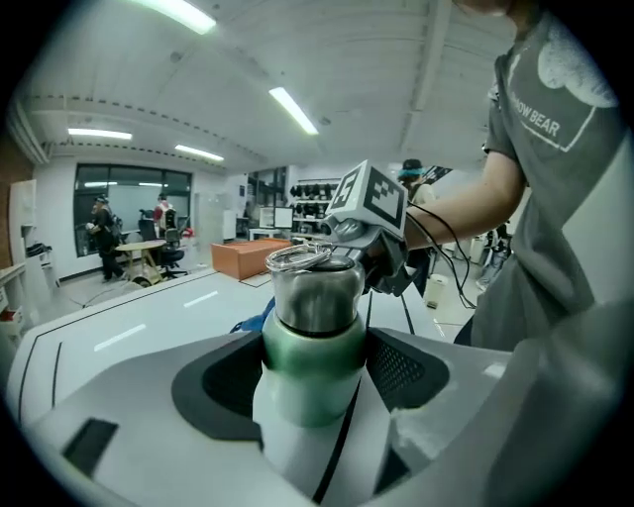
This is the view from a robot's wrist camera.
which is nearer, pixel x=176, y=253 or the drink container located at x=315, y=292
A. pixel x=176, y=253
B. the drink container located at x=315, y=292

B.

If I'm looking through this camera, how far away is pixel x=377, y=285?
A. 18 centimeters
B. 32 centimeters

A.

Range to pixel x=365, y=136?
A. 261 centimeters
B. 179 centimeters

A.

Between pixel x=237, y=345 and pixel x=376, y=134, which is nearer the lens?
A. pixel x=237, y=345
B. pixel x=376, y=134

A.

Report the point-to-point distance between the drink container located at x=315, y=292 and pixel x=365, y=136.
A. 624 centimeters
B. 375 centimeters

B.

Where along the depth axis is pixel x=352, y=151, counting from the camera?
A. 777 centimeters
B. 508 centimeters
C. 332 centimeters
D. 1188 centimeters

C.

